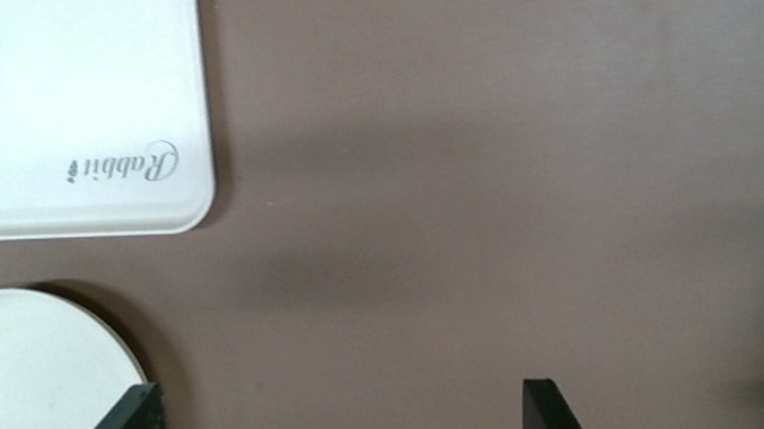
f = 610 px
Along the line the hand is pointing, how far ahead of the fingertips does the plate seen at (19, 371) lie?
(1) 0.147 m (2) 0.286 m
Answer: 2
Along the line the hand is pointing, how far ahead of the fingertips does the tray seen at (43, 90) lie?
(1) 0.588 m (2) 0.273 m (3) 0.126 m
Answer: 2
to point at the tray seen at (43, 90) how must the gripper move in left right and up down
(1) right: 0.225 m and down: 0.085 m (2) right: 0.225 m and up: 0.085 m (3) left: 0.225 m and down: 0.085 m (4) left: 0.225 m and up: 0.085 m
Answer: 4
State whether the plate seen at (19, 371) appears left or right of the gripper.
(1) left (2) right
Answer: 1
